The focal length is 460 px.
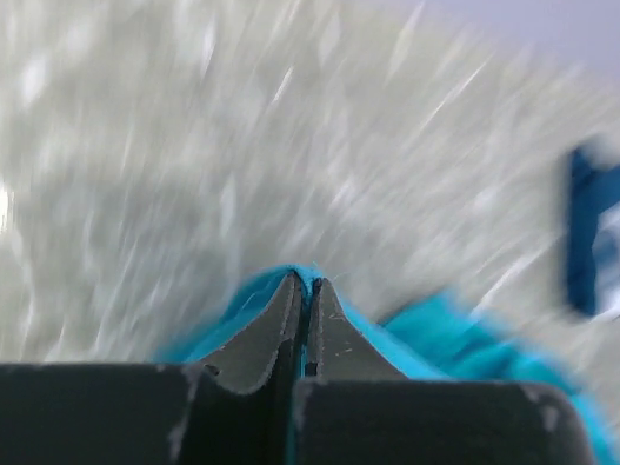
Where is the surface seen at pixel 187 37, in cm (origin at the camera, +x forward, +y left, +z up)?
(31.4, 8.3, 13.2)

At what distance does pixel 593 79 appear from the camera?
0.54 metres

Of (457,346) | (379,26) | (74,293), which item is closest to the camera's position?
(74,293)

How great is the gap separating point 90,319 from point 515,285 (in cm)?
41.9

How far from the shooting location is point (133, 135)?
29.9 centimetres

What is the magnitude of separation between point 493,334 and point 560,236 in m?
0.17

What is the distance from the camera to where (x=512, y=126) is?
489 mm

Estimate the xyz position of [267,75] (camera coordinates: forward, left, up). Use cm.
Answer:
(34.4, 3.1, 11.7)

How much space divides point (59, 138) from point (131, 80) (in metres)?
0.06

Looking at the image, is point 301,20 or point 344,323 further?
point 301,20

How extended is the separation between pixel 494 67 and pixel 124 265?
1.331ft

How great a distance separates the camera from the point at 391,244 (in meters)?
0.41

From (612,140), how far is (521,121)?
19.7 cm

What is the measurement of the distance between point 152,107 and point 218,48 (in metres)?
0.06

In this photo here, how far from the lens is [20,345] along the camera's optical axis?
0.27m

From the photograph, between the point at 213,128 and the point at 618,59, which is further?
the point at 618,59

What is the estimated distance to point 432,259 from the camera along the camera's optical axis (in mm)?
433

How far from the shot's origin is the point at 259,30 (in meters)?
0.34

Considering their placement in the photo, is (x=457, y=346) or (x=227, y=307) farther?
(x=457, y=346)

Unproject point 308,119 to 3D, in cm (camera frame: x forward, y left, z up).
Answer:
(36.2, 0.1, 8.9)

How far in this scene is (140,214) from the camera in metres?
0.30

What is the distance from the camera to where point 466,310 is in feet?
1.51

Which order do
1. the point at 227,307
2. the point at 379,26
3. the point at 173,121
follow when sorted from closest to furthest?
1. the point at 173,121
2. the point at 227,307
3. the point at 379,26
